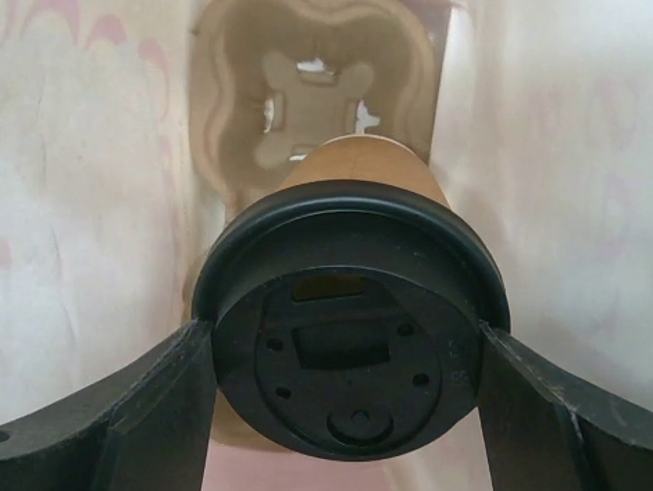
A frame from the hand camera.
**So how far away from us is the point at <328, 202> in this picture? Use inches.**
Approximately 5.4 inches

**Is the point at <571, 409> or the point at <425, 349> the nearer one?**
The point at <571, 409>

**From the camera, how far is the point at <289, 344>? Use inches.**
Approximately 5.5 inches

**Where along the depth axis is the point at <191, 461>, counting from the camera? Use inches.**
Approximately 4.7 inches

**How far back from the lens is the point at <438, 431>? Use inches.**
Approximately 5.9 inches

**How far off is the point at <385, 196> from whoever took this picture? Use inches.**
Approximately 5.4 inches

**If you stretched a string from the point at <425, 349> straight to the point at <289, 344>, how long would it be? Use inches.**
Approximately 1.4 inches

